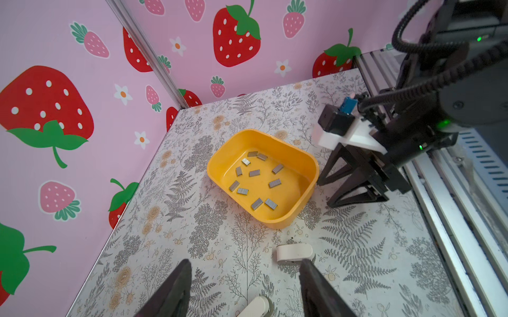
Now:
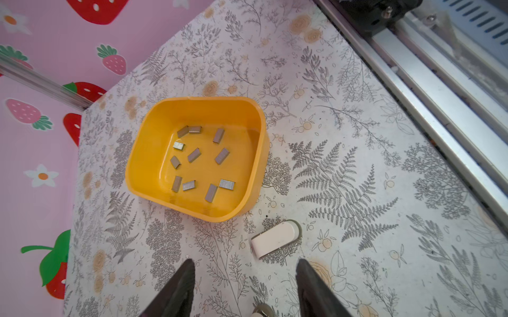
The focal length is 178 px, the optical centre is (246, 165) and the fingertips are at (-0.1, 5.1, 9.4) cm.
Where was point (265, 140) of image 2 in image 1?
[313, 188]
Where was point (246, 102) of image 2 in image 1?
[309, 157]
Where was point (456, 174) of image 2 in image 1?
[447, 272]
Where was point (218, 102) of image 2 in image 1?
[289, 147]
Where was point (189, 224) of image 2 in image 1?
[231, 217]
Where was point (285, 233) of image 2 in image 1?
[306, 250]
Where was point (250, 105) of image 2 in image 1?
[311, 160]
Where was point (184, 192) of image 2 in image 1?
[237, 194]
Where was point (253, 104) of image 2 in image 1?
[314, 161]
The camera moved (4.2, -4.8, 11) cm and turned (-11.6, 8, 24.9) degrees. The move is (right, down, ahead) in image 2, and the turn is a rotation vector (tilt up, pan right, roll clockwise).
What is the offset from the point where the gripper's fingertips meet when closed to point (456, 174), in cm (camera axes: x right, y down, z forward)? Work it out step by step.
Match in image 1: (447, 272)
Lens distortion: small
With the camera's turn undone = (447, 272) rotated by (11.6, -8, -24.9) degrees = (405, 148)
Parallax in x = 405 - 456 = -51 px
Pixels from centre = 405 - 246 = 159 px
Depth = (focal length * move right - pixels from centre * move ahead) / parallax = (178 * 4.2 - 159 * 11) / (-51) = (747.6 - 1749) / (-51) = -1001.4 / (-51) = 19.6 cm
Right of the camera ~ 23.2 cm
Down from the camera ~ 0.8 cm
Offset = (right, down, depth) - fingertips = (23.2, 0.8, 19.6) - (-0.1, 5.1, 9.4) = (23.3, -4.3, 10.2) cm
Between the fingers? no
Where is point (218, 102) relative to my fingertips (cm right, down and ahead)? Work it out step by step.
Match in image 1: (289, 147)
Lens distortion: small
With the camera's turn undone = (289, 147) rotated by (11.6, -8, -24.9) degrees = (246, 99)
Parallax in x = 246 - 218 = 28 px
Pixels from centre = 246 - 246 = 0 px
Depth = (focal length * move right - pixels from centre * move ahead) / parallax = (178 * 4.2 - 0 * 11) / 28 = (747.6 - 0) / 28 = 747.6 / 28 = 26.7 cm
Right of the camera ~ -4.2 cm
Down from the camera ~ -9.0 cm
Offset = (right, down, depth) - fingertips = (-4.2, -9.0, 26.7) - (-0.1, 5.1, 9.4) = (-4.1, -14.1, 17.3) cm
Between the fingers? no
